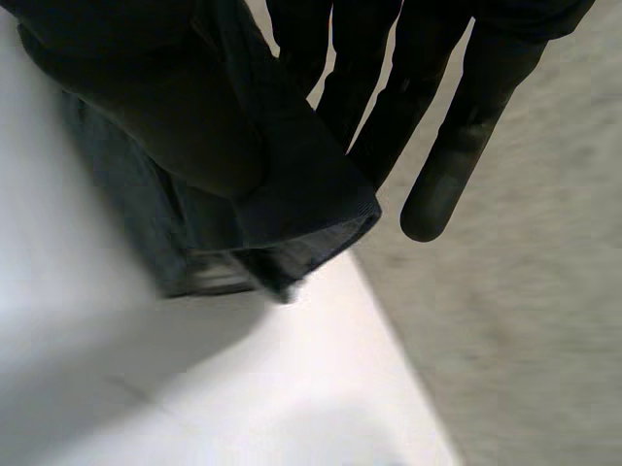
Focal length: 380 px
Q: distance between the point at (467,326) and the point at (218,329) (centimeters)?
45.2 cm
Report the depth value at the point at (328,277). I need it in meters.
0.602 m
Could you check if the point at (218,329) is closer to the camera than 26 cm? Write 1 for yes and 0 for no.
0
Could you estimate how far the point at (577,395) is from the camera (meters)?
0.566 m
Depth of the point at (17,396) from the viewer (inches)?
8.7 in
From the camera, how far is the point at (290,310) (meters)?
0.474 m
